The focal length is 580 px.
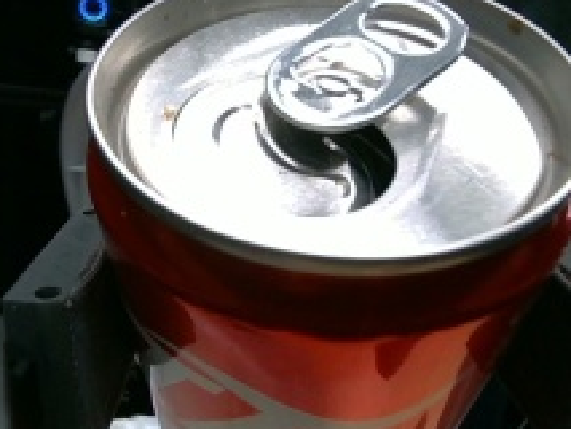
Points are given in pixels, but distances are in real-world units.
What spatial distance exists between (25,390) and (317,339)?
0.125 feet

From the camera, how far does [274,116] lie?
0.08 metres

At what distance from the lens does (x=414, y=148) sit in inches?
3.07

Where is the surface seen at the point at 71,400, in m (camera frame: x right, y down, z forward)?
(-0.028, 0.024, 0.074)

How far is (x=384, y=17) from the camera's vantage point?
89mm

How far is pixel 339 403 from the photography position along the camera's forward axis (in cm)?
7.0

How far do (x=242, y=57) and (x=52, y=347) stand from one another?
0.166 feet

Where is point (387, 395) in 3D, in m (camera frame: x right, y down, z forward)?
(0.012, 0.022, 0.070)

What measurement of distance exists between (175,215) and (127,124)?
2.4 cm

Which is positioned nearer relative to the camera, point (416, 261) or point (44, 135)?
point (416, 261)

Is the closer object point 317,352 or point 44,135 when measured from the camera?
point 317,352

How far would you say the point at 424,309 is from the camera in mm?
62

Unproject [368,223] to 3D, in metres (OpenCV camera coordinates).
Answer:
(0.010, 0.001, 0.069)

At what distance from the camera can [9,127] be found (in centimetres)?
102.4

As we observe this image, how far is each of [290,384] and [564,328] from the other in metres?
0.04

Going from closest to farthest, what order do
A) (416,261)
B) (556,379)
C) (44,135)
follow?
1. (416,261)
2. (556,379)
3. (44,135)

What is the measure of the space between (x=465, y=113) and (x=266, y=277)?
0.04 m

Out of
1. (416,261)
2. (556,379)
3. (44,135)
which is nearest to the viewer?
(416,261)

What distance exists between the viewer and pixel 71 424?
0.246ft

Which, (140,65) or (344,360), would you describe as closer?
(344,360)

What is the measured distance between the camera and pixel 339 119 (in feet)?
0.25

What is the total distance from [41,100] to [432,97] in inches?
43.28

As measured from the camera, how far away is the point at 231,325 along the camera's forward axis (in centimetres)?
6.3
